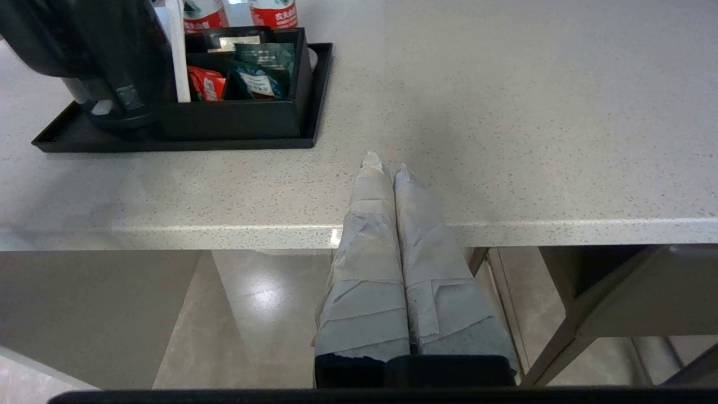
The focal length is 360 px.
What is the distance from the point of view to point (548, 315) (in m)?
1.123

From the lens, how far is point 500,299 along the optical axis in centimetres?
116.5

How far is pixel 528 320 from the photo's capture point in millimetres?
1120
